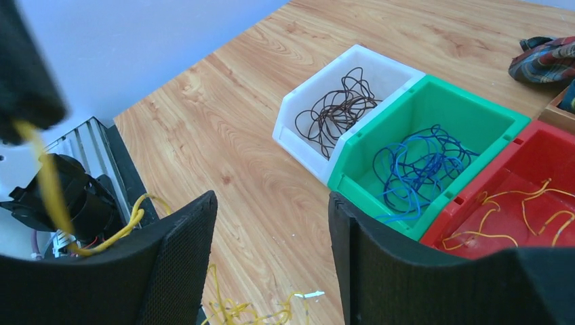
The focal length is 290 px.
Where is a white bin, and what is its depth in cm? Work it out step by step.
Location: (392, 77)
Edge pixels: (292, 155), (381, 55)
Size in the image = √((381 - 292)² + (155 - 55)²) = 134 px
Real size ≈ 18.4 cm
Depth = focal length · real size / size in the image = 290 · 18.4 / 134 = 39.8 cm
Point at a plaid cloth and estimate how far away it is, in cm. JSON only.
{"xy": [544, 66], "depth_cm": 35.2}
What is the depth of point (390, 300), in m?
0.063
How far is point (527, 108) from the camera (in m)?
0.384
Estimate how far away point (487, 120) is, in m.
0.317
